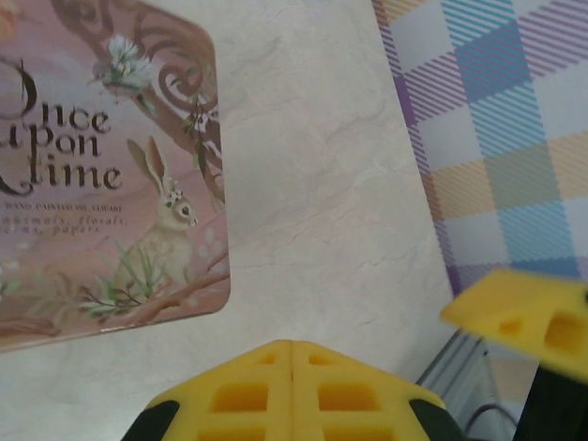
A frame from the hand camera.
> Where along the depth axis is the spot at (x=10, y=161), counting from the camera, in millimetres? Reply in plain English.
In camera coordinates, the spot at (x=10, y=161) has a depth of 152 millimetres.
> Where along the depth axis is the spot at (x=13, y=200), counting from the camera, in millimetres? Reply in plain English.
In camera coordinates, the spot at (x=13, y=200) has a depth of 151 millimetres.
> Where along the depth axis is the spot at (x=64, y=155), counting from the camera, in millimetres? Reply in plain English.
In camera coordinates, the spot at (x=64, y=155) has a depth of 166 millimetres.
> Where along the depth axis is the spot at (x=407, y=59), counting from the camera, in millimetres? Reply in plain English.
In camera coordinates, the spot at (x=407, y=59) has a depth of 623 millimetres.
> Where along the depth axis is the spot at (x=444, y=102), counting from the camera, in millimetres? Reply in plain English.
In camera coordinates, the spot at (x=444, y=102) has a depth of 602 millimetres.
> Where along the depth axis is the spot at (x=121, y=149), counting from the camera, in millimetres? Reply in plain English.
In camera coordinates, the spot at (x=121, y=149) has a depth of 184 millimetres.
